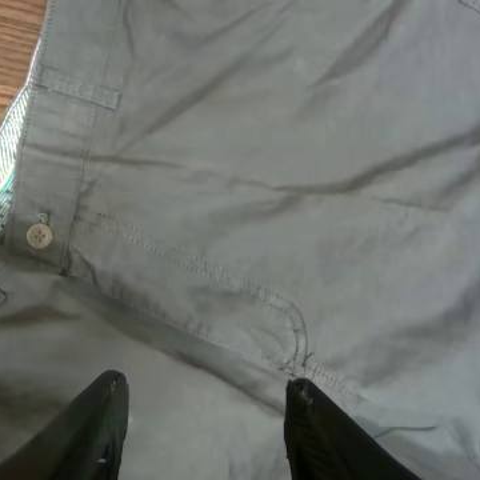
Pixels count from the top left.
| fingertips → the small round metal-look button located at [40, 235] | 0.203 metres. |
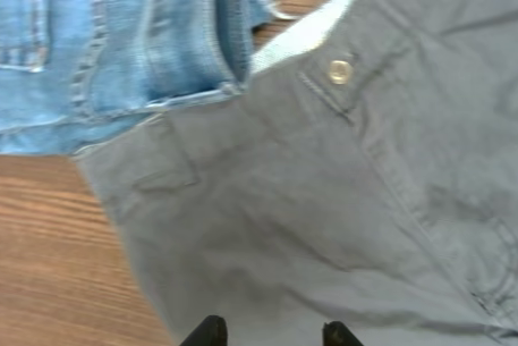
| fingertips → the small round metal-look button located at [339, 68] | 0.206 metres. |
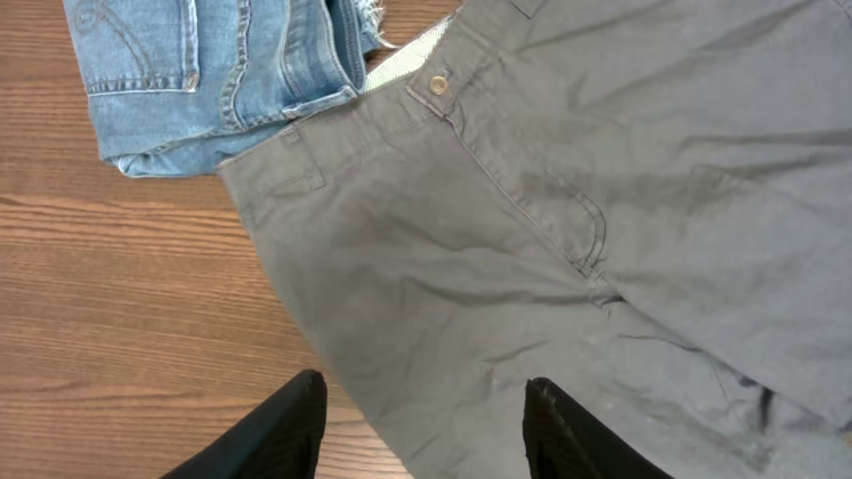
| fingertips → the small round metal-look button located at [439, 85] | 0.303 metres. |
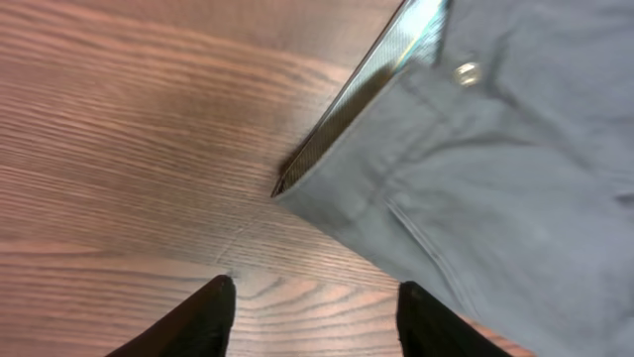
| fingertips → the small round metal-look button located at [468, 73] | 0.205 metres. |
